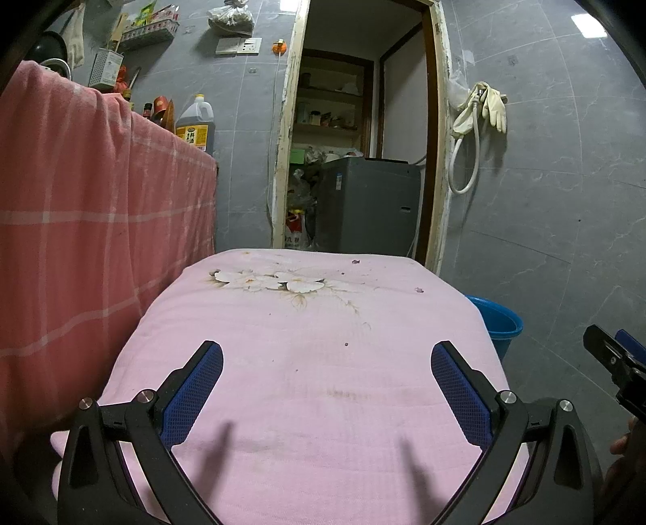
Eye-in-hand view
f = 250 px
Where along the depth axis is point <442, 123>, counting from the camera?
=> 905 millimeters
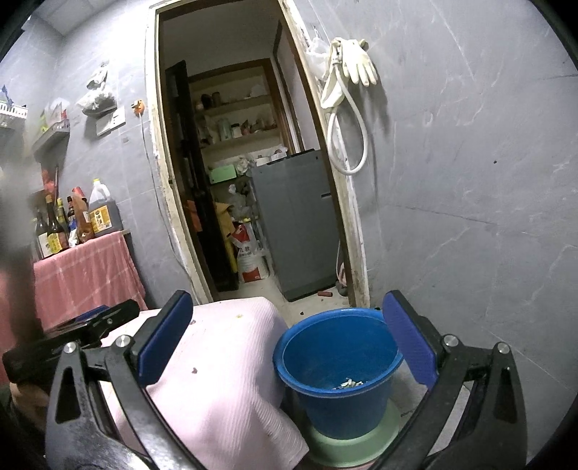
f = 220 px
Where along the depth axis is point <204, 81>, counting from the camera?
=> 1825 millimeters
